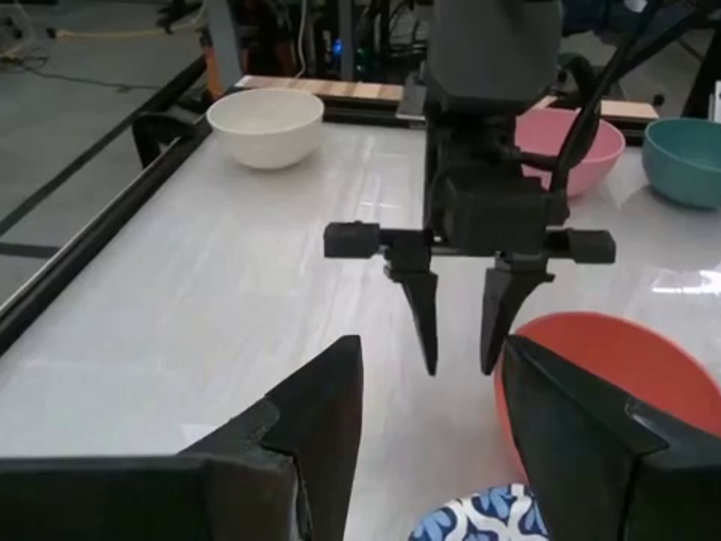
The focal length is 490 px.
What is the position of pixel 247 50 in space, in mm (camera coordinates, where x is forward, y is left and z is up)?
(2366, 541, 1057)

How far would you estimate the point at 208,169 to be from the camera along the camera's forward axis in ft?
2.211

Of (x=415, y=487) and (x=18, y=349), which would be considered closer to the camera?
(x=415, y=487)

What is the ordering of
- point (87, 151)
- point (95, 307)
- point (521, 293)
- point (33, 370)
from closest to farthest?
1. point (521, 293)
2. point (33, 370)
3. point (95, 307)
4. point (87, 151)

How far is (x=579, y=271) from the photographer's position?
19.72 inches

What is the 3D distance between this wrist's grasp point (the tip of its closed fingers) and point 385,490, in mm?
263

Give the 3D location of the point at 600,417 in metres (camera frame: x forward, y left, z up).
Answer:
(0.066, -0.034, -0.020)

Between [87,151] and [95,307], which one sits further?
[87,151]

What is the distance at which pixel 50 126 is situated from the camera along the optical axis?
8.931 ft

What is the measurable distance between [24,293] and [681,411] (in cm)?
56.7

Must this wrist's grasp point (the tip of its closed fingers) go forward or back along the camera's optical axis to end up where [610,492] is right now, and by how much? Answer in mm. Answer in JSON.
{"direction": "back", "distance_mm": 47}

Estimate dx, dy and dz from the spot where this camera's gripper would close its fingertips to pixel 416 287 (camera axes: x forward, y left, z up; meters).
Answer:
(0.194, -0.019, 0.009)

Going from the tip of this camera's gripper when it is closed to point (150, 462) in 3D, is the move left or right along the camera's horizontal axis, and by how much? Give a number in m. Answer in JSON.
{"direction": "left", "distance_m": 0.032}

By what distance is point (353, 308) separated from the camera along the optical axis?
18.51 inches

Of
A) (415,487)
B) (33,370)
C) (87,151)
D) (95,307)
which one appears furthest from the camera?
(87,151)

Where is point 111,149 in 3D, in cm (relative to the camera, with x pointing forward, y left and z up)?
(252.8, 125.6, 61.3)

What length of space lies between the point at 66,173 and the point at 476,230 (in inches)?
101.70

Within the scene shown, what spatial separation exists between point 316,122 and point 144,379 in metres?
0.382

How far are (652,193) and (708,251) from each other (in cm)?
12.2

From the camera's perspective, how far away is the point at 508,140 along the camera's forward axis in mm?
281

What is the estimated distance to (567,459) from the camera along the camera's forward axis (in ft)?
0.240

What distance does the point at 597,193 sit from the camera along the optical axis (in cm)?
60.9

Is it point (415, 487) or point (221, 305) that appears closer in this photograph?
point (415, 487)

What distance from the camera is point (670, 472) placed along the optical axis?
0.051m

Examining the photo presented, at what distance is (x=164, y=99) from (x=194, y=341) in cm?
293.6

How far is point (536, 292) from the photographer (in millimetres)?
479

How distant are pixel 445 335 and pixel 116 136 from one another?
8.882 ft
